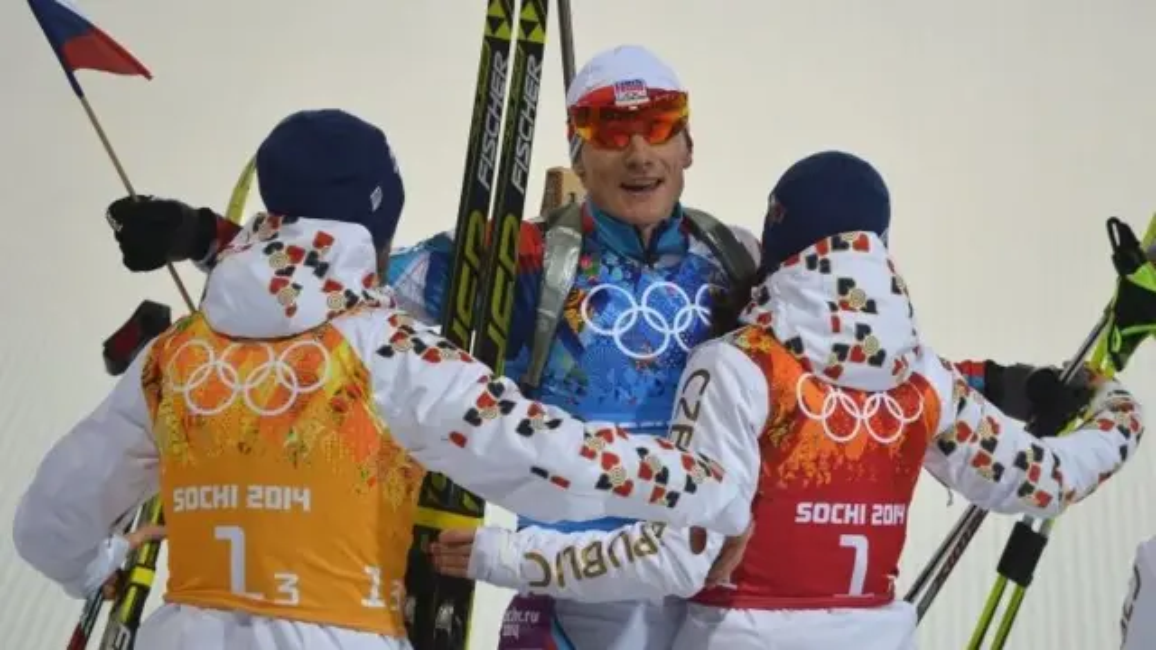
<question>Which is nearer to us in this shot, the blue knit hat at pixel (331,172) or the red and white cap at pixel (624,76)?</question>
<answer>blue knit hat</answer>
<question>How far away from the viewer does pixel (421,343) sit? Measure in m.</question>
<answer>3.02</answer>
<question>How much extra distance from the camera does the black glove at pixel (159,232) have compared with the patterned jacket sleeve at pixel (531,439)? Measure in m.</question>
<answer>0.70</answer>
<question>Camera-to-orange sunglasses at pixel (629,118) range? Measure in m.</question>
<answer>3.69</answer>
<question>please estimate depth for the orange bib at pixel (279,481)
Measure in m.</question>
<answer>3.02</answer>
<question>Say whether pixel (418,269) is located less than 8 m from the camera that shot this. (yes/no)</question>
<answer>Yes.</answer>
